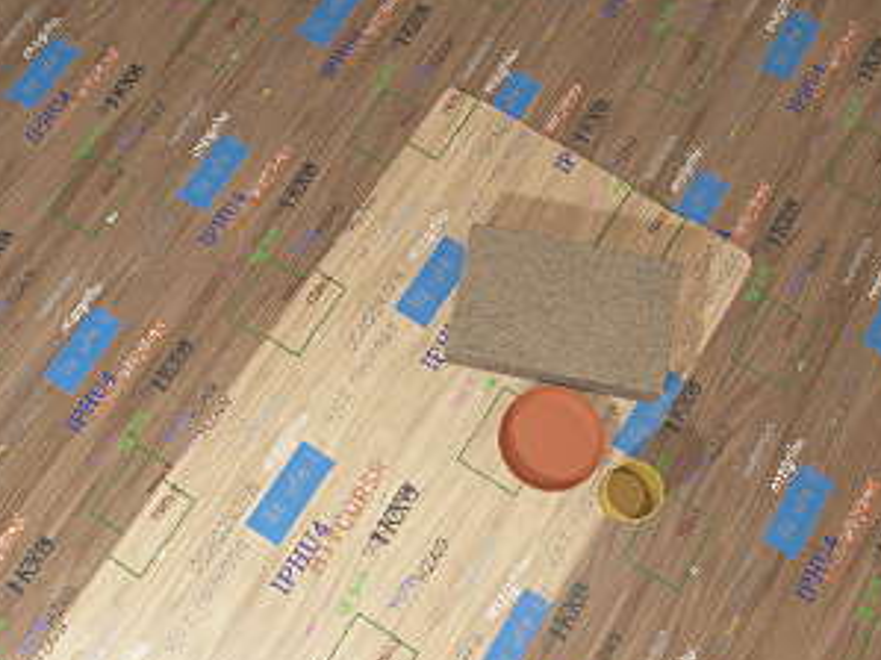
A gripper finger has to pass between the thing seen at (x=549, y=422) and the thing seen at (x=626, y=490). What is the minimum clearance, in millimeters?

8 millimetres

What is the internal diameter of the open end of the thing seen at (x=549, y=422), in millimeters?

77 millimetres

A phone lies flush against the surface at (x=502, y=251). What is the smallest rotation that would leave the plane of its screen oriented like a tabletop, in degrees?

0 degrees

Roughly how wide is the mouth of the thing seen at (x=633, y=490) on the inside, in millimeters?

39 millimetres

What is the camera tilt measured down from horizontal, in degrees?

74 degrees

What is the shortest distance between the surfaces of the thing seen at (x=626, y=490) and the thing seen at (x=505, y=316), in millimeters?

53 millimetres

